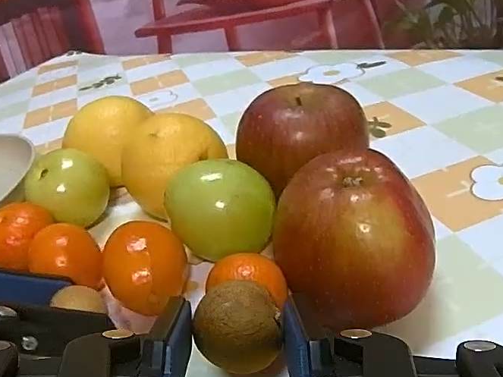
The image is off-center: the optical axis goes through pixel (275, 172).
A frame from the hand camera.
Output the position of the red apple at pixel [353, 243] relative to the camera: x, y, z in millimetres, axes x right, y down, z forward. (37, 21, 176)
